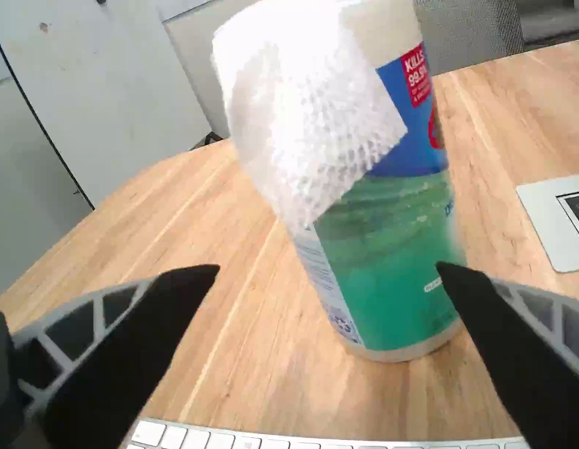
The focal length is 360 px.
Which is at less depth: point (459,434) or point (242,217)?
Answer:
I'd say point (459,434).
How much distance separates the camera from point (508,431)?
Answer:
Close to 17.3 centimeters.
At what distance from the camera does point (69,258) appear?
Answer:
Its depth is about 60.1 centimeters.
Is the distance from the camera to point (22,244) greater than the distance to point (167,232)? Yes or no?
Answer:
yes
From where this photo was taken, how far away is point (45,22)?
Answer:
Roughly 156.1 centimeters.
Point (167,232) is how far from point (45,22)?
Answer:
My estimate is 175.2 centimeters.
